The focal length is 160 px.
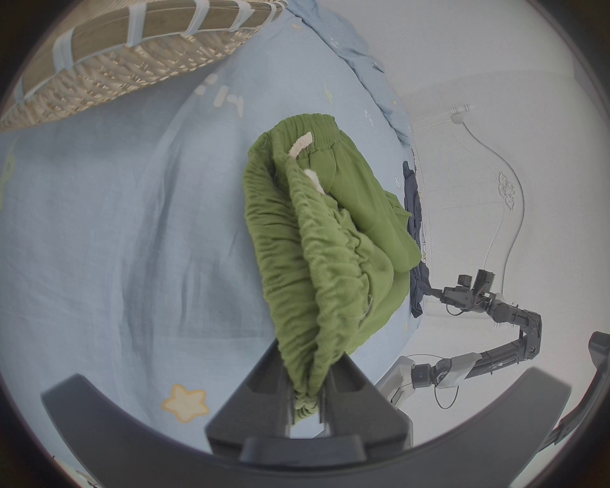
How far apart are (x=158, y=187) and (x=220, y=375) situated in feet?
0.451

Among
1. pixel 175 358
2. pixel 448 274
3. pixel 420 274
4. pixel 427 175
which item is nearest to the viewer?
pixel 175 358

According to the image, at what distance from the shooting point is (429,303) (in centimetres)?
76.1

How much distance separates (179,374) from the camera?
7.5cm

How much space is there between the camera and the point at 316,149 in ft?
0.361

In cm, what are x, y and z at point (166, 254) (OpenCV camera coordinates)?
(-8.4, 0.6, 8.2)

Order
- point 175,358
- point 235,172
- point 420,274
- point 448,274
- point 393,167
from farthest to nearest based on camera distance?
point 448,274 > point 420,274 > point 393,167 > point 235,172 > point 175,358

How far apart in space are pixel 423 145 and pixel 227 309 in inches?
55.38

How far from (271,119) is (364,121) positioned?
0.320 m

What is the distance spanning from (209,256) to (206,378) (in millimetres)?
90

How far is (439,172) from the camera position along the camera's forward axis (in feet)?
2.664

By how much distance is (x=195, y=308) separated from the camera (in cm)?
9.2

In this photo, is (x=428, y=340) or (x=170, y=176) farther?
(x=428, y=340)

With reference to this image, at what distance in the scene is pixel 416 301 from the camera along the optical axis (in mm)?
505

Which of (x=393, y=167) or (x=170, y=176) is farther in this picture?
(x=393, y=167)

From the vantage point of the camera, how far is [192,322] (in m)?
0.089

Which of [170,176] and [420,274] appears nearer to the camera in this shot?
[170,176]

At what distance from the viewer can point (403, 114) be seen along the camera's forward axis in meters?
0.588

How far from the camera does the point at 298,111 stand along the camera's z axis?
0.173 m

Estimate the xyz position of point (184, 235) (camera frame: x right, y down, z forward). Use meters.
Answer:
(-0.076, -0.006, 0.091)

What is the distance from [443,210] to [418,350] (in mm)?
775

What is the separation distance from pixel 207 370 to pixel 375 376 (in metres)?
0.393

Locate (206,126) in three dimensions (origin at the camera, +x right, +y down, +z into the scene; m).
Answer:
(-0.075, -0.090, 0.097)
